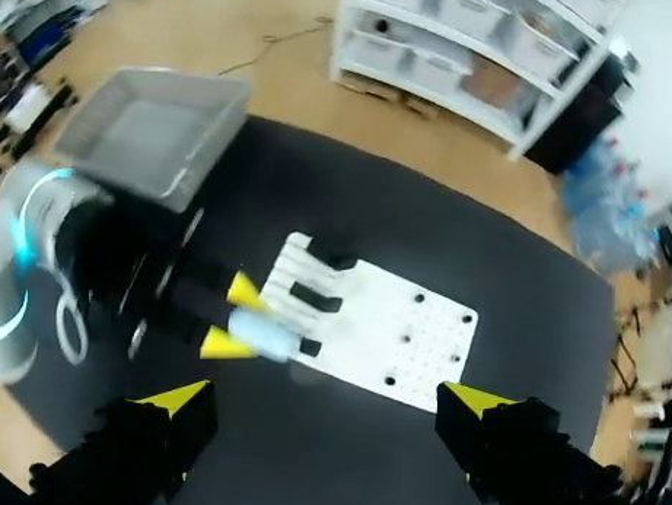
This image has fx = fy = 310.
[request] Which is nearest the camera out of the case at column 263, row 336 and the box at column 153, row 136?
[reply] case
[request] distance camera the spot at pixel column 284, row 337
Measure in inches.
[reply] 7.3
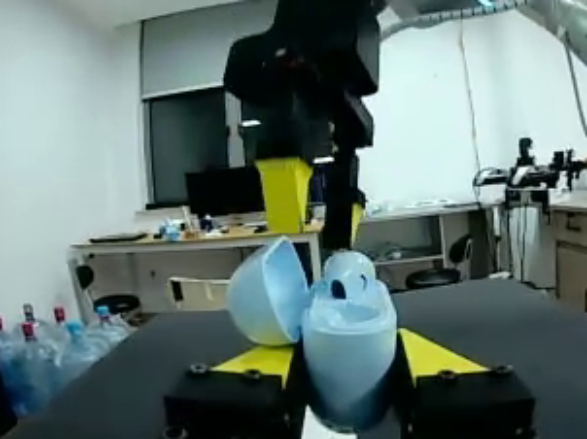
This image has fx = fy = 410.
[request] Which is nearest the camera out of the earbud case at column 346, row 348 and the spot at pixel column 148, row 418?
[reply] earbud case at column 346, row 348
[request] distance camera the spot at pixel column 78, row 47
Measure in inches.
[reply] 101.6
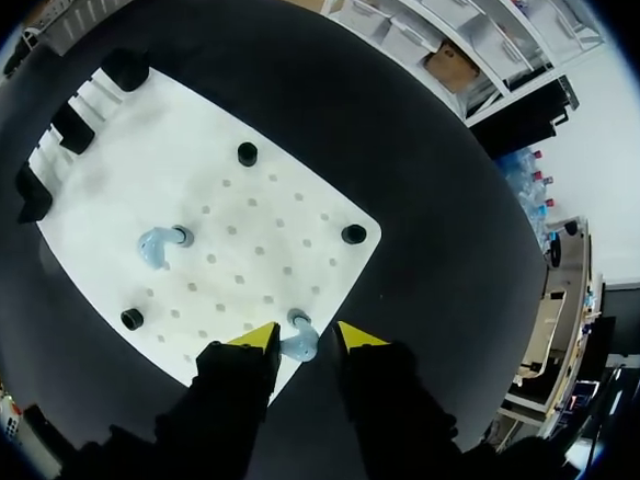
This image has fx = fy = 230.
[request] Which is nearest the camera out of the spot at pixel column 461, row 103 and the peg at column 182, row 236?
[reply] peg at column 182, row 236
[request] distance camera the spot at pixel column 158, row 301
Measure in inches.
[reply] 4.2
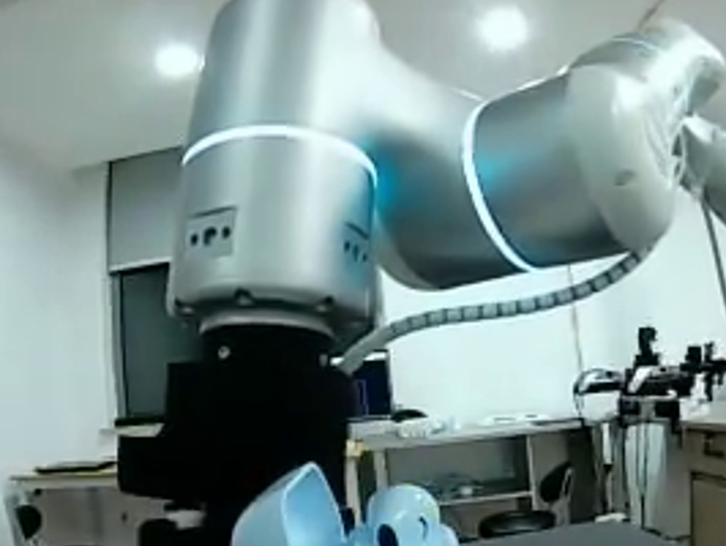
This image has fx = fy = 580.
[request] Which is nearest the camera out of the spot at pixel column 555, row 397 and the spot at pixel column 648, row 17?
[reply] spot at pixel column 648, row 17
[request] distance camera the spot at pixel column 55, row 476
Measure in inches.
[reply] 84.8
